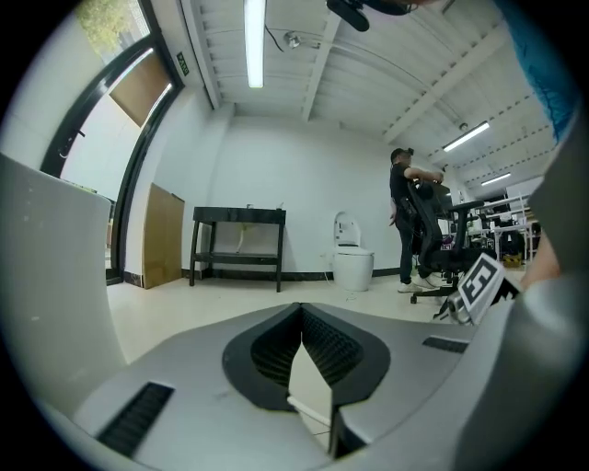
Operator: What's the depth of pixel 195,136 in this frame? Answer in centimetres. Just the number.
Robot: 154.8
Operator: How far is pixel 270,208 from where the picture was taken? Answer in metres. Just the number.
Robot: 1.961
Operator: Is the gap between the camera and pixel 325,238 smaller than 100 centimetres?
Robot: No.
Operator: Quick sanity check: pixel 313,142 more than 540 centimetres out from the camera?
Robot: No.
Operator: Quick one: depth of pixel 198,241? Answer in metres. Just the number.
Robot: 1.577
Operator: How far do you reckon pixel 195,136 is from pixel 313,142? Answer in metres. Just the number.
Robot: 1.904
